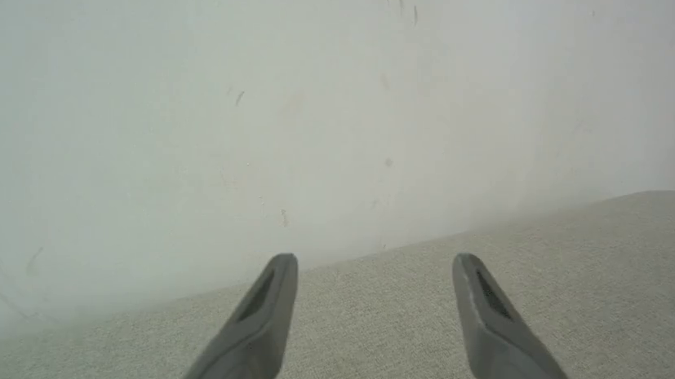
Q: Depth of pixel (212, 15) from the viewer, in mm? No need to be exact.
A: 356
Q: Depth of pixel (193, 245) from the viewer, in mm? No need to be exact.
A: 428
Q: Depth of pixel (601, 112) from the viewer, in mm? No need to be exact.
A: 545
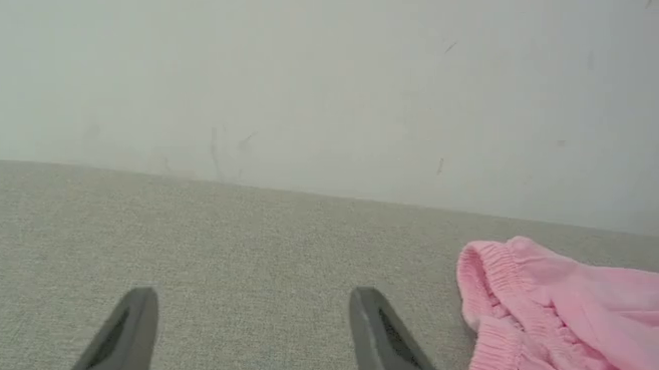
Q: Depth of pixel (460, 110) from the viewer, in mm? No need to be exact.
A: 574
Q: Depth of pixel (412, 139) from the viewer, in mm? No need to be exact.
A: 588
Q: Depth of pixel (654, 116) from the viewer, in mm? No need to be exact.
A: 586
